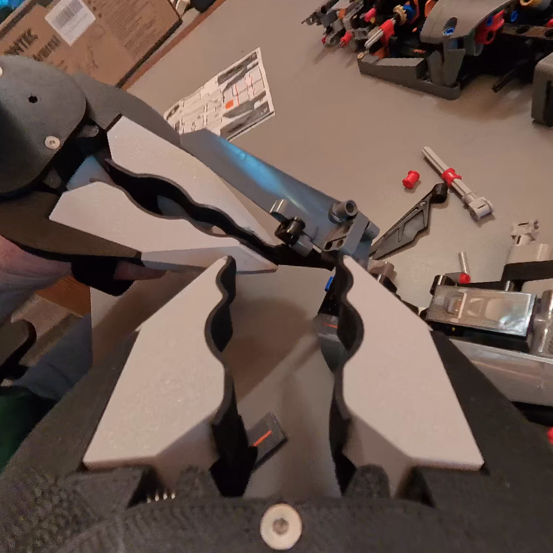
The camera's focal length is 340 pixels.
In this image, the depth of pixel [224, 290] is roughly 11.0 centimetres.
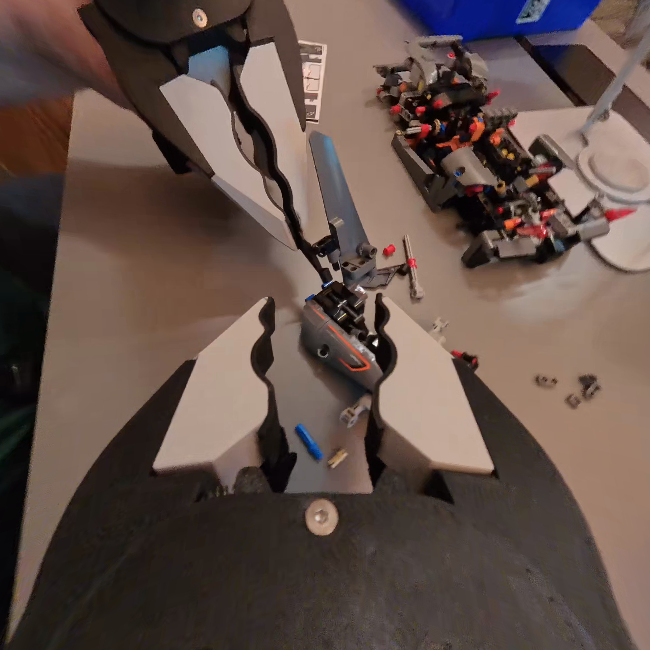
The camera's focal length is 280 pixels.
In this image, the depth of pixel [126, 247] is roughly 22.0 centimetres.
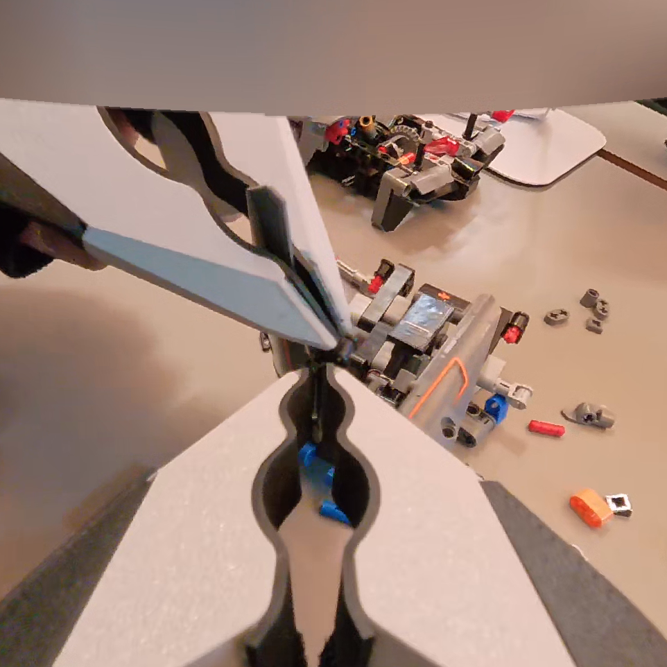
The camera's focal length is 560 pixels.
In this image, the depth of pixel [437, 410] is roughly 18.1 centimetres.
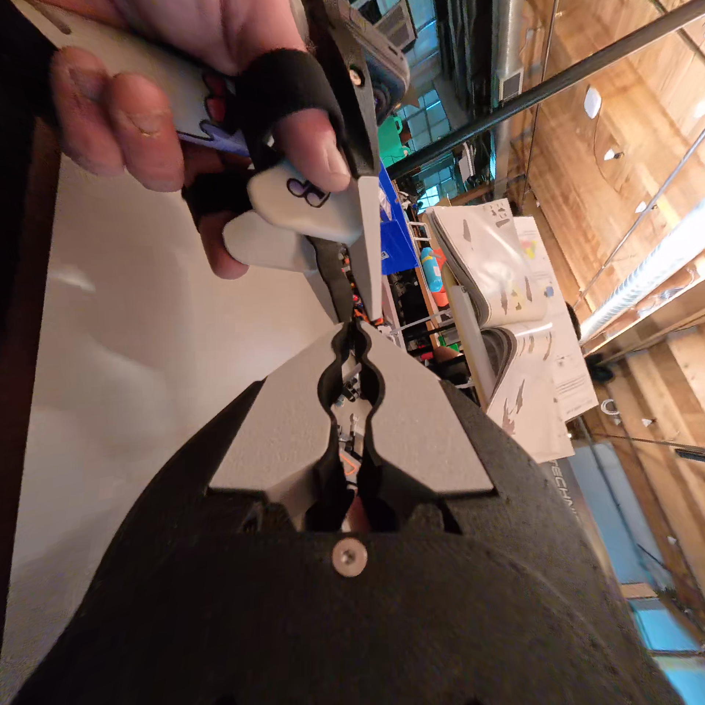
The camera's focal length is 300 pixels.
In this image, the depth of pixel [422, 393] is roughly 9.0 centimetres.
